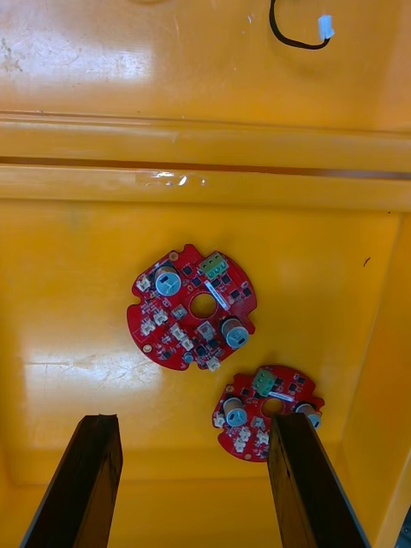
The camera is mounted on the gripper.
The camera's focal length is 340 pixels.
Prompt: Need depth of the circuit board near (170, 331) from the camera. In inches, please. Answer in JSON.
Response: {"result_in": 9.3}

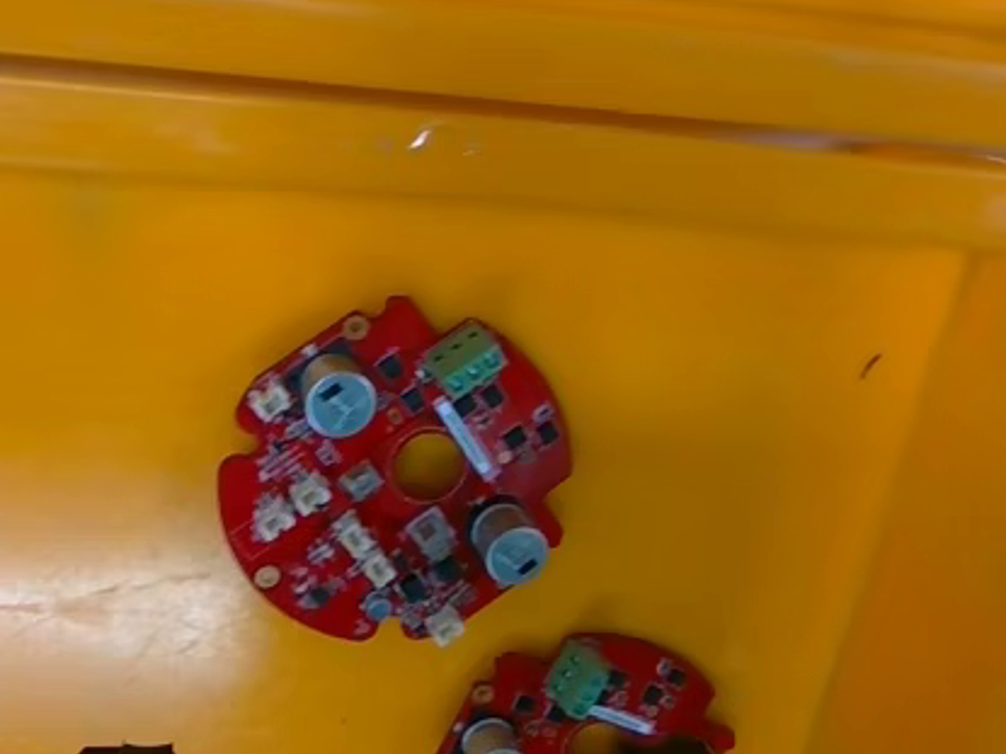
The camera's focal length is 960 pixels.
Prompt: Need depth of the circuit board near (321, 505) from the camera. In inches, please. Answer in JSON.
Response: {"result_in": 9.4}

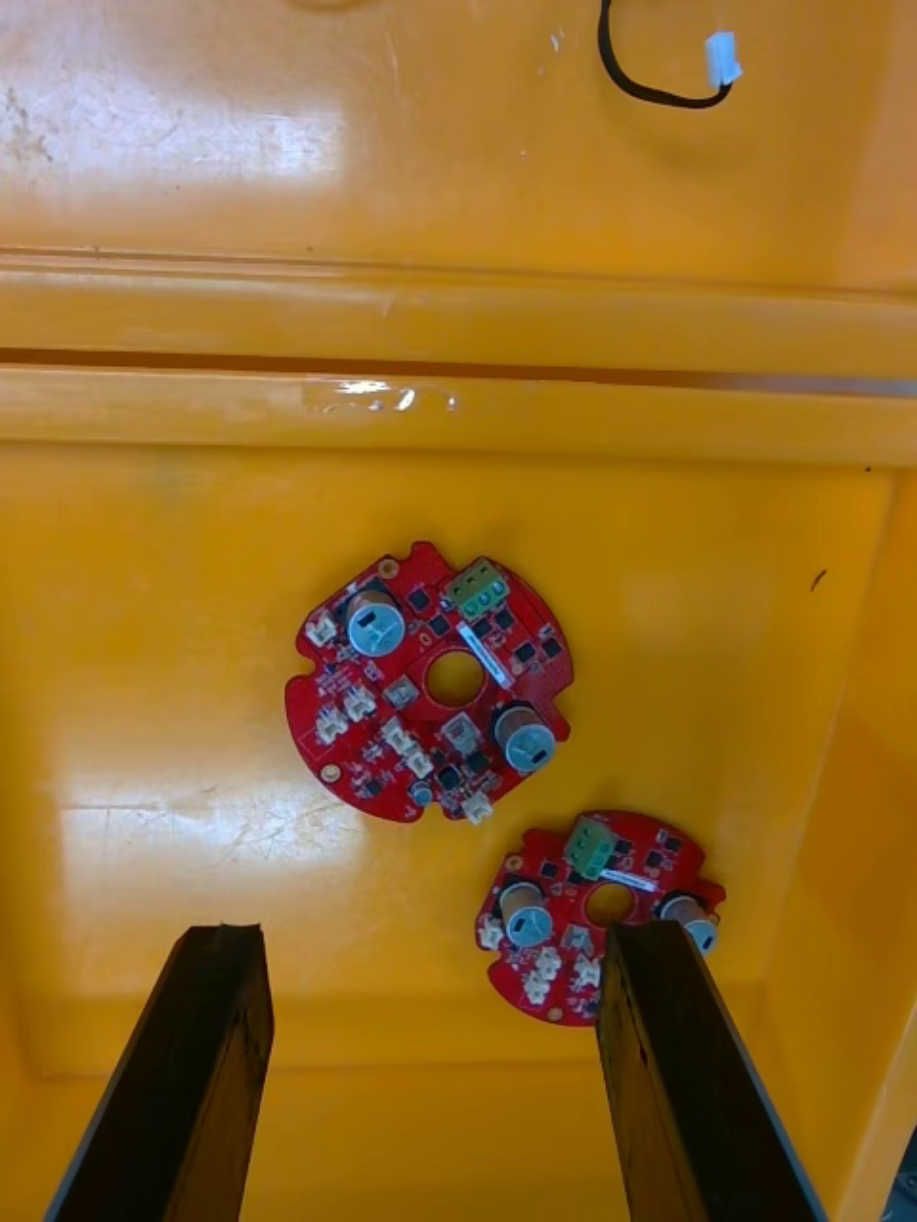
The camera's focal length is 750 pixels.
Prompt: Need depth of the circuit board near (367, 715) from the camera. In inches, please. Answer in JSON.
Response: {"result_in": 9.2}

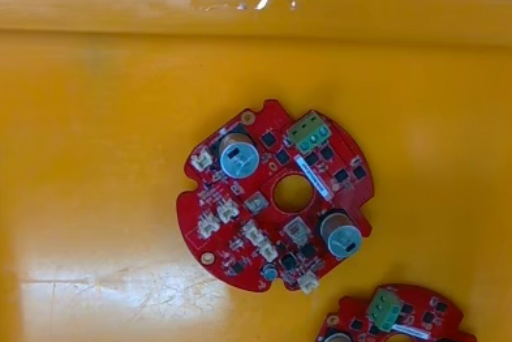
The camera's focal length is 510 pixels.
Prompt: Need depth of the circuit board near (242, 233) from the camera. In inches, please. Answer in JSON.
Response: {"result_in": 9.3}

